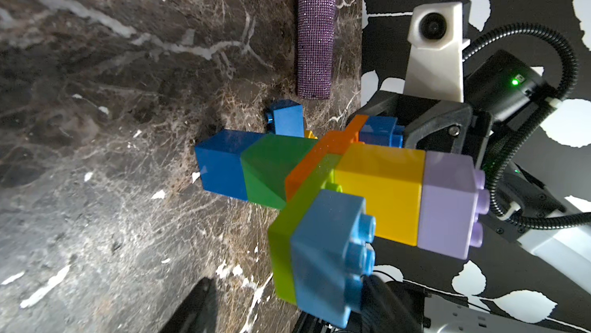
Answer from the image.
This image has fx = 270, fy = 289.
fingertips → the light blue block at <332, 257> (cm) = 2.3
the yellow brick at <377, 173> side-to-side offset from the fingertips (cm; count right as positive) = 4.2
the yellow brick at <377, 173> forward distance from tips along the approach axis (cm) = 4.0
